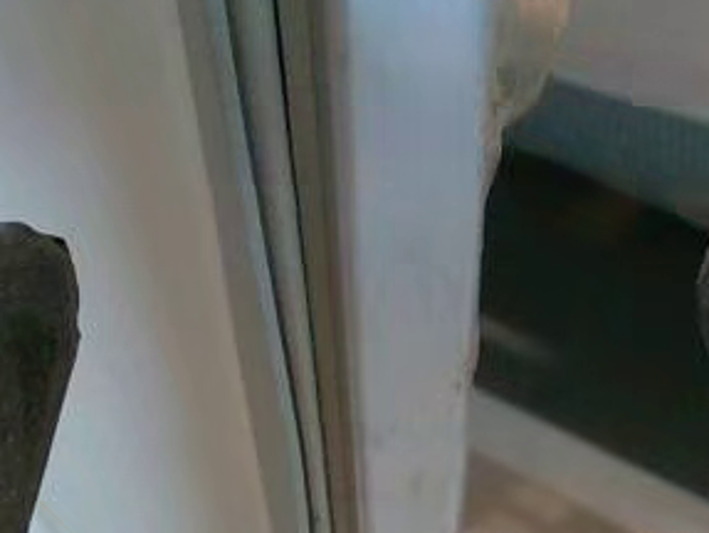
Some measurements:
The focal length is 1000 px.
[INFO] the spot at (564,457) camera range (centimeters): 48.7
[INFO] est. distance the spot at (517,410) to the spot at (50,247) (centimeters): 42.8
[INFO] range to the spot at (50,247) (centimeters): 9.7
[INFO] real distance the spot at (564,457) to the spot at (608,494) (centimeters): 2.6
